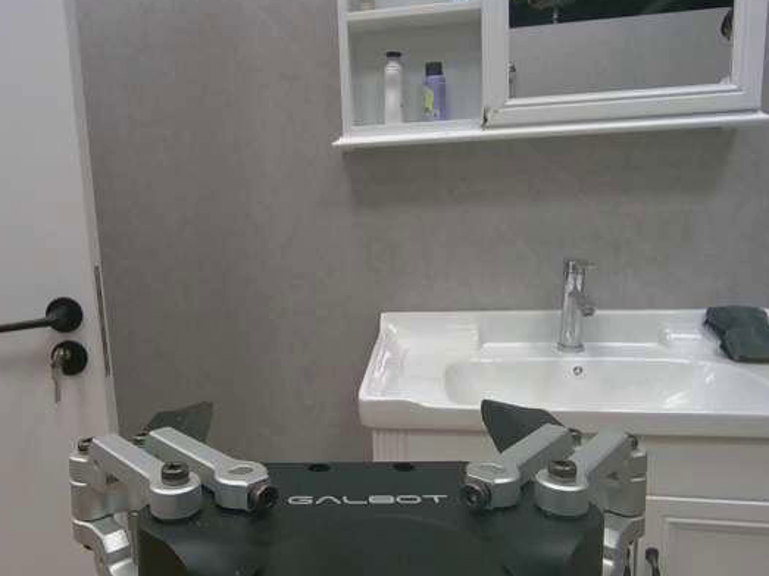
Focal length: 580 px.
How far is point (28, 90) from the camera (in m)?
0.74
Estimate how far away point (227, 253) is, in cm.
133.9
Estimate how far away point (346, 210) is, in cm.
127.1
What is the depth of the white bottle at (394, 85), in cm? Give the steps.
Actual size: about 13.9 cm
Endpoints: (394, 52), (394, 122)
Apparent size = 122 - 52 = 70 px
Distance = focal length * actual size / apparent size = 580 * 13.9 / 70 = 115.2 cm
